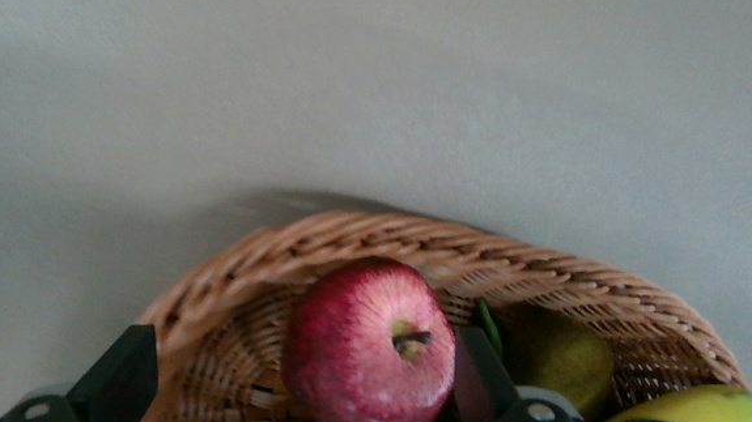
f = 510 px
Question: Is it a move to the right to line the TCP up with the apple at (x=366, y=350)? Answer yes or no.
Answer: Yes

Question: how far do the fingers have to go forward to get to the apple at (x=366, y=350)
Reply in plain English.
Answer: 1.1 inches ahead.

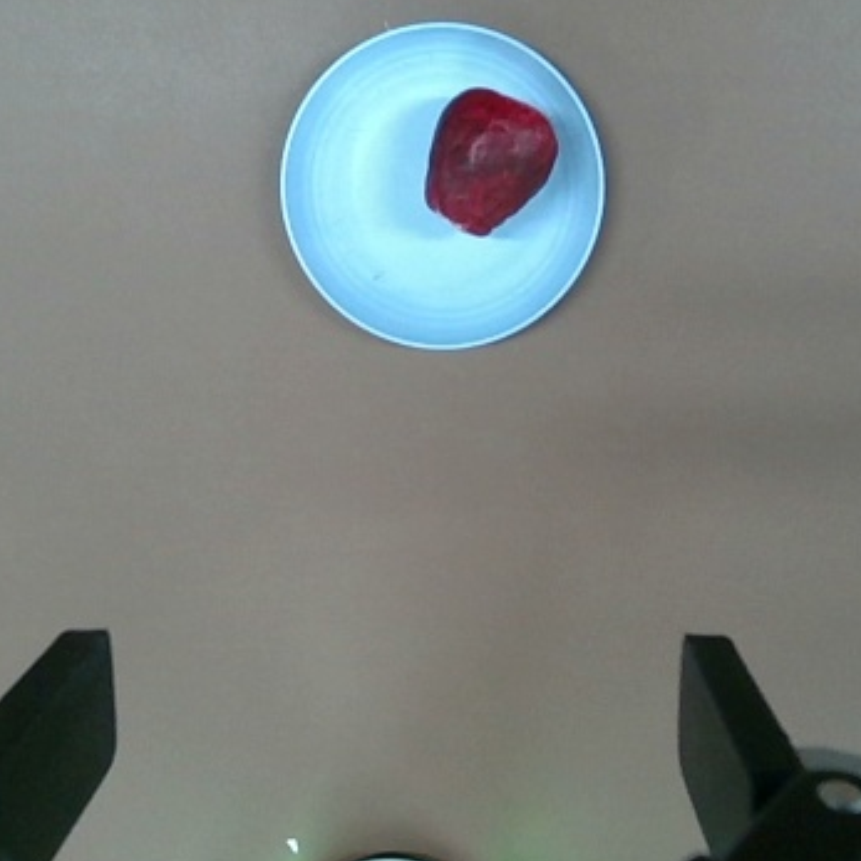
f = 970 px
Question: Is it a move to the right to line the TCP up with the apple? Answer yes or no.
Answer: Yes

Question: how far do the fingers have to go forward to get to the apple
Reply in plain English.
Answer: 14.4 inches ahead.

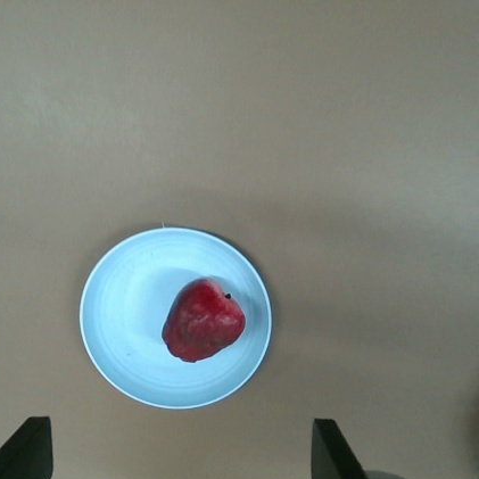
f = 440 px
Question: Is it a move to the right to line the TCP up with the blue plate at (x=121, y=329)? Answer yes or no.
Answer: No

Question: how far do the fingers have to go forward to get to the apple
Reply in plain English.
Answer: 8.7 inches ahead.

